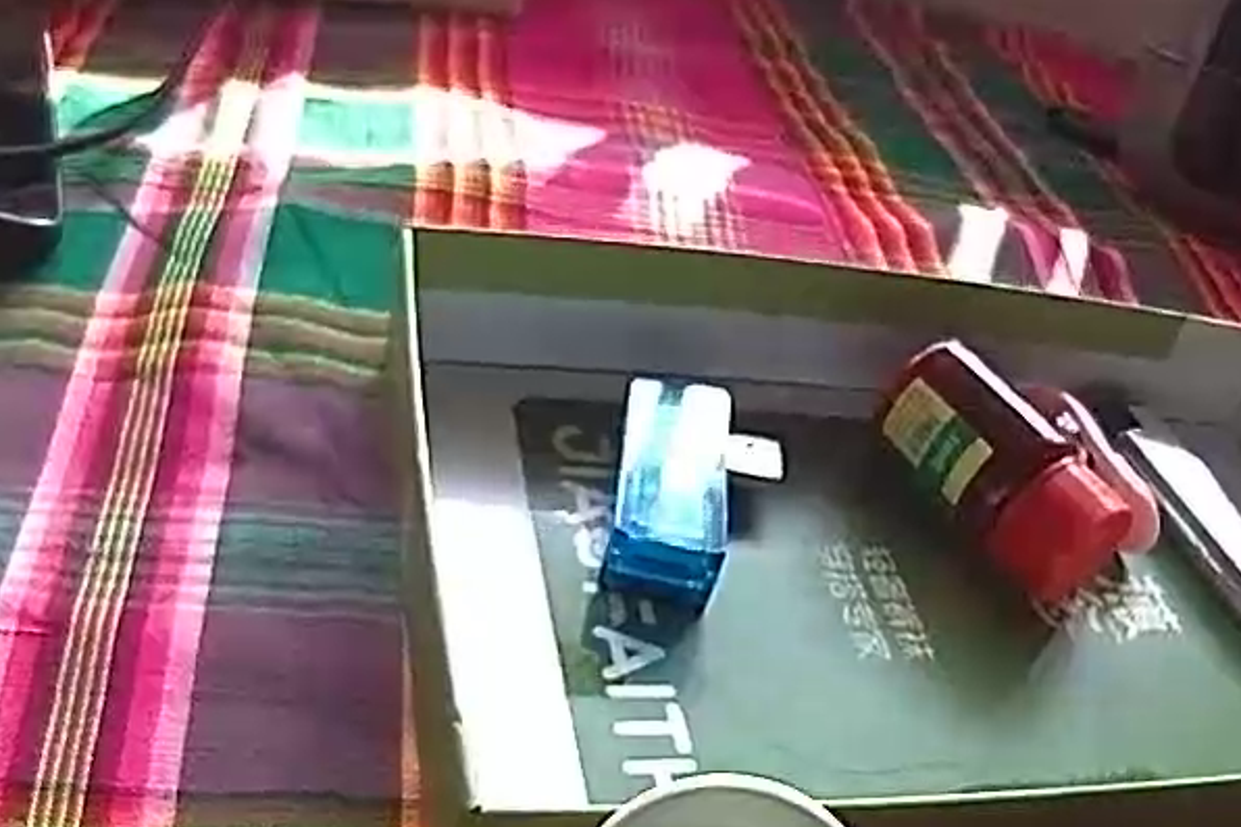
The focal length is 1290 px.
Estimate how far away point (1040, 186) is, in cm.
46.0
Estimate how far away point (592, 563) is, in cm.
24.9
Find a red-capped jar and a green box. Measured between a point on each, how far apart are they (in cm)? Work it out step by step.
Red-capped jar: at (1048, 513), depth ≈ 26.0 cm
Green box: at (875, 671), depth ≈ 24.9 cm
Gap in the image plane ≈ 5.0 cm
Depth gap = 26.0 − 24.9 = 1.1 cm
Straight-line distance = √(gap in the image plane² + depth gap²) = √(5.0² + 1.1²) = 5.1 cm
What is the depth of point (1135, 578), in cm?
29.2
